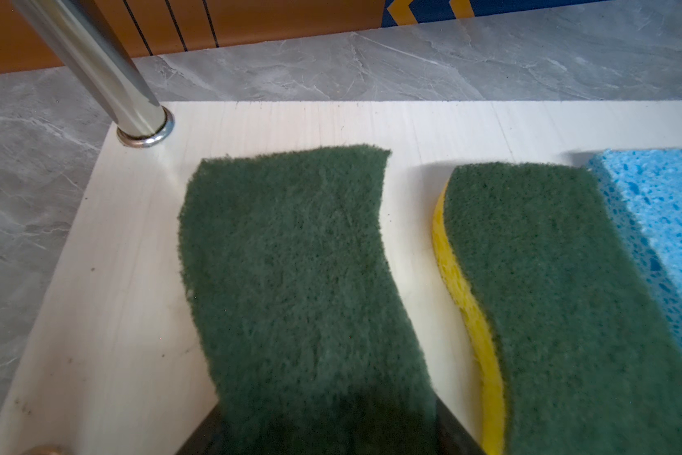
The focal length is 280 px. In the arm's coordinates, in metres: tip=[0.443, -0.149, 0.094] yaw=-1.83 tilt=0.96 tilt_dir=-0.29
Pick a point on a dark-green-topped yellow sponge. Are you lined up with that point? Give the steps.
Dark-green-topped yellow sponge: pixel (595, 416)
Spot straight below the gripper: (328, 401)
Offset right in the picture ~ 0.083 m
Offset up in the picture ~ -0.005 m
Picture right, in the arm's axes = (cos(yaw), sin(yaw)) = (cos(-1.83), sin(-1.83)) = (-0.256, -0.967)
Picture up, in the arm's axes = (-sin(yaw), cos(yaw)) = (0.967, -0.256)
Move = offset right * picture right + offset up * picture up = 0.083 * (-0.256, -0.967) + (-0.005) * (0.967, -0.256) = (-0.026, -0.079) m
Goal = tip + move = (0.443, -0.149) + (-0.026, -0.079) = (0.417, -0.228) m
Distance to move = sqrt((-0.026)**2 + (-0.079)**2) = 0.083 m
Lined up (within 0.02 m)? 0.083 >= 0.02, so no
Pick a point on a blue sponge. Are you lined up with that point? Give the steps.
Blue sponge: pixel (653, 187)
Spot straight below the gripper: (328, 401)
Offset right in the picture ~ 0.162 m
Offset up in the picture ~ 0.085 m
Picture right, in the arm's axes = (cos(yaw), sin(yaw)) = (cos(-1.83), sin(-1.83)) = (-0.256, -0.967)
Picture up, in the arm's axes = (-sin(yaw), cos(yaw)) = (0.967, -0.256)
Move = offset right * picture right + offset up * picture up = 0.162 * (-0.256, -0.967) + 0.085 * (0.967, -0.256) = (0.041, -0.178) m
Goal = tip + move = (0.443, -0.149) + (0.041, -0.178) = (0.484, -0.327) m
Distance to move = sqrt(0.041**2 + (-0.178)**2) = 0.183 m
Lined up (within 0.02 m)? 0.183 >= 0.02, so no
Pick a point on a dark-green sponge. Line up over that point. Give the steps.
Dark-green sponge: pixel (327, 310)
Spot straight below the gripper: (328, 401)
Offset right in the picture ~ 0.000 m
Offset up in the picture ~ 0.025 m
Picture right, in the arm's axes = (cos(yaw), sin(yaw)) = (cos(-1.83), sin(-1.83)) = (-0.256, -0.967)
Picture up, in the arm's axes = (-sin(yaw), cos(yaw)) = (0.967, -0.256)
Move = offset right * picture right + offset up * picture up = 0.000 * (-0.256, -0.967) + 0.025 * (0.967, -0.256) = (0.024, -0.006) m
Goal = tip + move = (0.443, -0.149) + (0.024, -0.006) = (0.467, -0.155) m
Distance to move = sqrt(0.024**2 + (-0.006)**2) = 0.025 m
Lined up already (within 0.02 m)? 0.025 >= 0.02, so no
